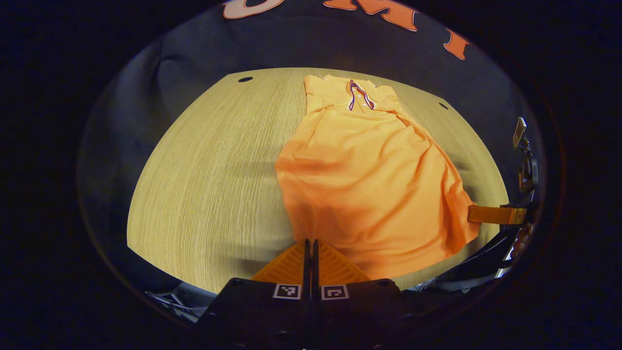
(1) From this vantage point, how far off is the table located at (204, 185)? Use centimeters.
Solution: ~18.7 centimeters.
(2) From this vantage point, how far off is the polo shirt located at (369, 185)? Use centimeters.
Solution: ~18.8 centimeters.
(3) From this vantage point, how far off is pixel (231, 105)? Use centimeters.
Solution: ~30.8 centimeters.
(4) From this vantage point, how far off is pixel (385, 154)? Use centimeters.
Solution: ~21.9 centimeters.
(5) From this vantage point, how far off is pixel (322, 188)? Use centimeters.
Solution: ~18.7 centimeters.
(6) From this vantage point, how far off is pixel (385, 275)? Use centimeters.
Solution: ~12.7 centimeters.
